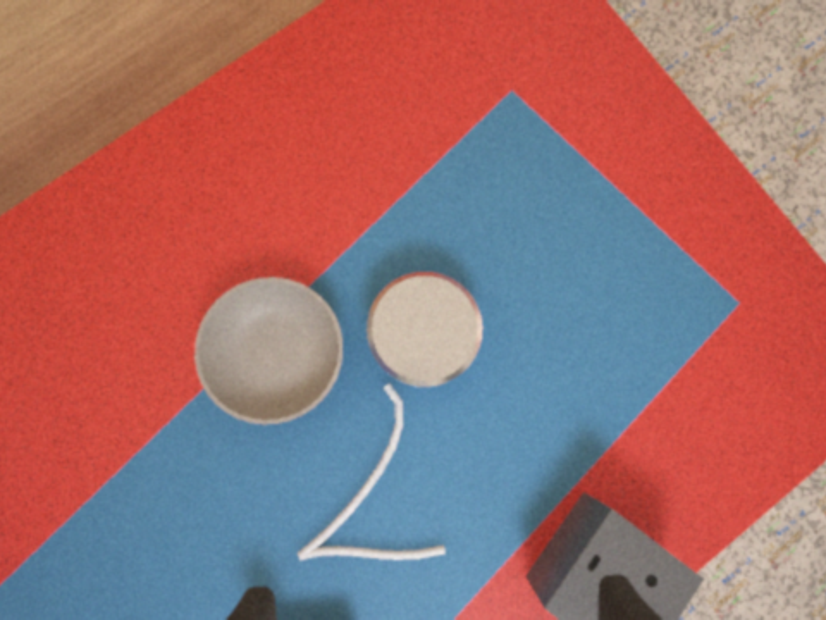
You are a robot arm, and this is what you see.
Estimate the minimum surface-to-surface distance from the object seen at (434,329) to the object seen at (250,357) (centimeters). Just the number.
1.9
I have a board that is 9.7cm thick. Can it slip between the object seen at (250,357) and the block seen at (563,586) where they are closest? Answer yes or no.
Yes
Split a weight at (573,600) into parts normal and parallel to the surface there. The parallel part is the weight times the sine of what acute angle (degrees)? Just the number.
0
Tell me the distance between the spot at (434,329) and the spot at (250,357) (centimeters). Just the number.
14.5
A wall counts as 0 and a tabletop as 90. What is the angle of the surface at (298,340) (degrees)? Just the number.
90
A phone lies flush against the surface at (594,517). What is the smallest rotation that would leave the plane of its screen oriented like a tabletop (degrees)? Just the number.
89
